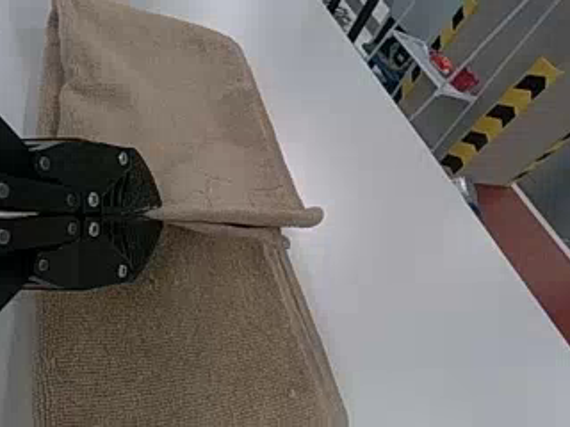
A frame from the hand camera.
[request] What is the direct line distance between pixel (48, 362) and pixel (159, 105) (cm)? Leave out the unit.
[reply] 22.4
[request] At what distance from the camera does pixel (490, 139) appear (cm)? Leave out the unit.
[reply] 215.7
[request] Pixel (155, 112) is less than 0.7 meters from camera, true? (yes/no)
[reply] yes
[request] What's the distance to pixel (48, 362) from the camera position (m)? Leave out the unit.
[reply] 0.200
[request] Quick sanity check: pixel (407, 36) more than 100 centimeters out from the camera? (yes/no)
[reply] yes
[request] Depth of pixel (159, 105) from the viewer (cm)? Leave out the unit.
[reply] 34.2
